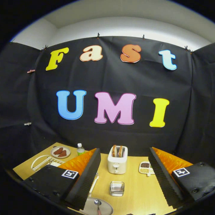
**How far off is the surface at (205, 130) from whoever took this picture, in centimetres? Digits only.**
50.7

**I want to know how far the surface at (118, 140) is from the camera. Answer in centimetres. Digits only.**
82.4

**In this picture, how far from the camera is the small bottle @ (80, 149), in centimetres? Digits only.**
60.9

